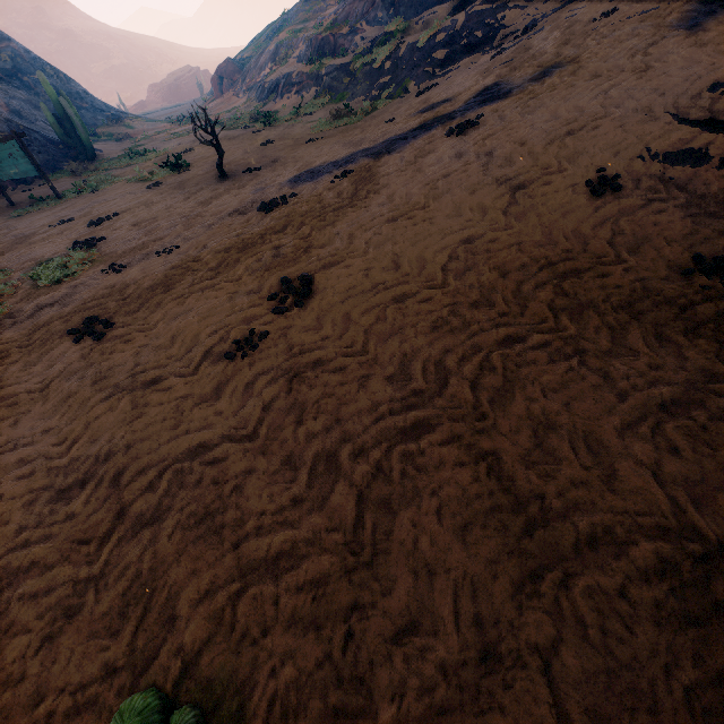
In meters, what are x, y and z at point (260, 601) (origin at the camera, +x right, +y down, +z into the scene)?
(-0.63, 1.50, 2.27)

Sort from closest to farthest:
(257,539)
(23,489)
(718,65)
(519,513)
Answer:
(519,513) → (257,539) → (23,489) → (718,65)

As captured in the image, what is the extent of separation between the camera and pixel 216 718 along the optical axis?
1886 mm

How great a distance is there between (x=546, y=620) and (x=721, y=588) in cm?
92

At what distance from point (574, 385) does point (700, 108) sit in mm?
5234

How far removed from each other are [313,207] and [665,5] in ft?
26.1

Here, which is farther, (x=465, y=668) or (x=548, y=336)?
(x=548, y=336)

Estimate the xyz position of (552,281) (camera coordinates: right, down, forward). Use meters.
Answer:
(2.17, -0.92, 4.12)

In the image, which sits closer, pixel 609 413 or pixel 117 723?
pixel 117 723

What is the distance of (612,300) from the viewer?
3717mm

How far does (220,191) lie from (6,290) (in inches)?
211

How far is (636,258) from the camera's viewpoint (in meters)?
4.11

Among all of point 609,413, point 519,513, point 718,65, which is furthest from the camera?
point 718,65

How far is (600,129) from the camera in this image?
5504 millimetres

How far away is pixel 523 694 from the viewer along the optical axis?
5.72ft

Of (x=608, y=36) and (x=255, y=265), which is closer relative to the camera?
(x=255, y=265)

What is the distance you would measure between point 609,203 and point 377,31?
23.7 metres

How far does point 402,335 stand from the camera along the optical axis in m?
3.98

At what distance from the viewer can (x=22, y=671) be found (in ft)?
7.29

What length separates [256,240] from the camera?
6.56 m

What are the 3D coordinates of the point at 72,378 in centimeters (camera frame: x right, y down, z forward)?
(-358, 20, 448)

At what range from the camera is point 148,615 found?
7.64ft

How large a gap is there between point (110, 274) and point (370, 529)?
710 cm
